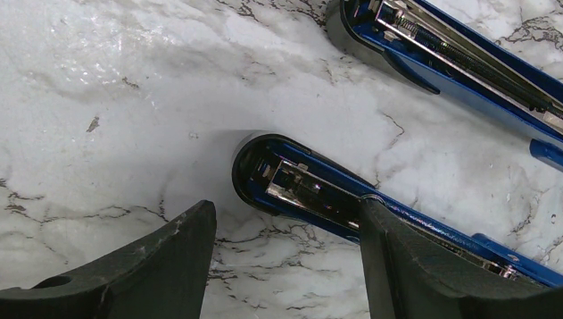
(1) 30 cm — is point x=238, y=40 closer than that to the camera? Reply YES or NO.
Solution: YES
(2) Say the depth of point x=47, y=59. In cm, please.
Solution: 13.4 cm
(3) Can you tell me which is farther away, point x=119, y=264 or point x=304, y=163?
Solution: point x=304, y=163
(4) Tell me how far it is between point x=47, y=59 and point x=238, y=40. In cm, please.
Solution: 6.5 cm
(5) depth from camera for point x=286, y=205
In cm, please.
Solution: 15.5 cm
